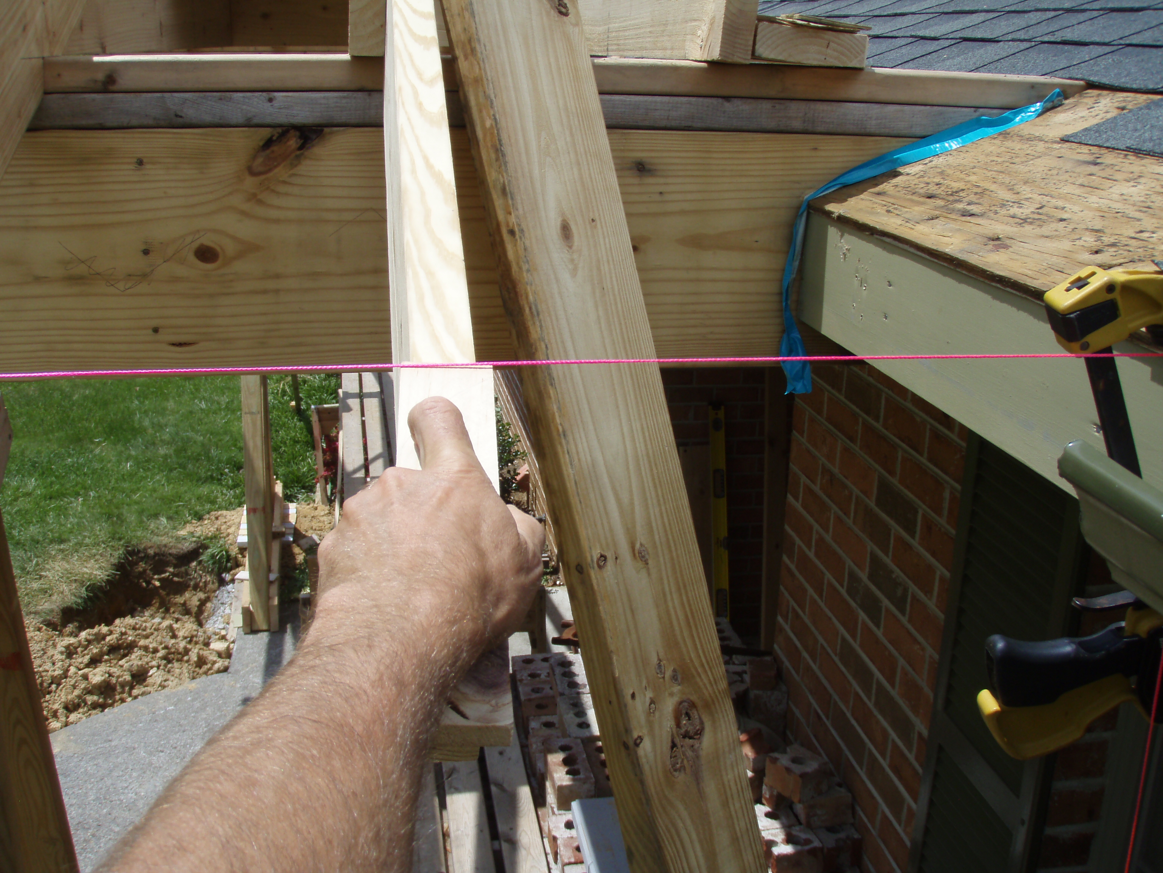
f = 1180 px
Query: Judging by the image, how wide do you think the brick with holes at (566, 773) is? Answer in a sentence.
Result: A gripper closing on the brick with holes at (566, 773) needs an opening of about 0.10 metres.
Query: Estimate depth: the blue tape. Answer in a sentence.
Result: The camera sees the blue tape at a depth of 1.52 metres.
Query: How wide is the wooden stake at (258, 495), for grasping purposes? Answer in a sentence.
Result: To grasp the wooden stake at (258, 495), the gripper must open about 0.08 metres.
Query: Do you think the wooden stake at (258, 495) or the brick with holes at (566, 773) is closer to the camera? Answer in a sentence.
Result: Of the wooden stake at (258, 495) and the brick with holes at (566, 773), the lower depth value goes to the brick with holes.
